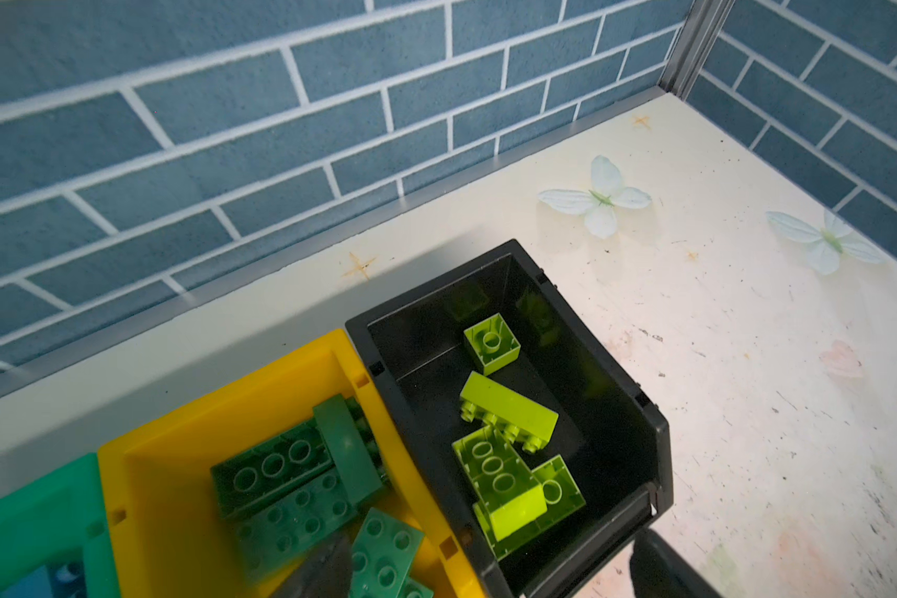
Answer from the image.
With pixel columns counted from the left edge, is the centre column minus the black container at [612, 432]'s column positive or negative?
negative
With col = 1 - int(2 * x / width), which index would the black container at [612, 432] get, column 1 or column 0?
column 0
